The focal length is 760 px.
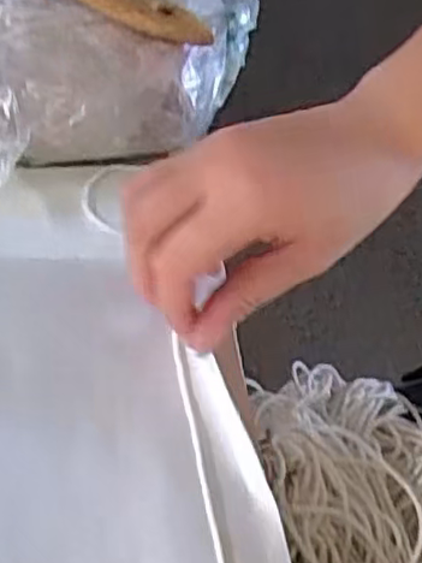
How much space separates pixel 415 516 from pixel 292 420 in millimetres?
76

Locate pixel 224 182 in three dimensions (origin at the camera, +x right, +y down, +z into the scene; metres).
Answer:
(0.005, -0.038, 0.298)

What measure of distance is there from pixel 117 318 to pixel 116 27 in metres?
0.158

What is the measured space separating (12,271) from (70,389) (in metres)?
0.063

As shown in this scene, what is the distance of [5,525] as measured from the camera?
0.289m

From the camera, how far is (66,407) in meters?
0.318

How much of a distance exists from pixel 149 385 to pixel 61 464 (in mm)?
51

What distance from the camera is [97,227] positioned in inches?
15.66

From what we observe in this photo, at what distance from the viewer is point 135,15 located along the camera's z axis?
0.397 m

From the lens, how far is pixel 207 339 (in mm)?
323

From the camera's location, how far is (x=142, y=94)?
1.297 feet

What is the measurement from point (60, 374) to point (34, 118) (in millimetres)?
136

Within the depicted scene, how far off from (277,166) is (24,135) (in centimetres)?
14.7

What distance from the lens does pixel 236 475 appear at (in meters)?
0.316

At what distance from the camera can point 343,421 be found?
39.7 centimetres

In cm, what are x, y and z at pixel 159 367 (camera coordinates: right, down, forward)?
(-2.3, 3.8, 33.1)

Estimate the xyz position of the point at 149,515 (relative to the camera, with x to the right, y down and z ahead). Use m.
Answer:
(-0.025, 0.095, 0.300)

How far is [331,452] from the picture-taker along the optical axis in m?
0.359
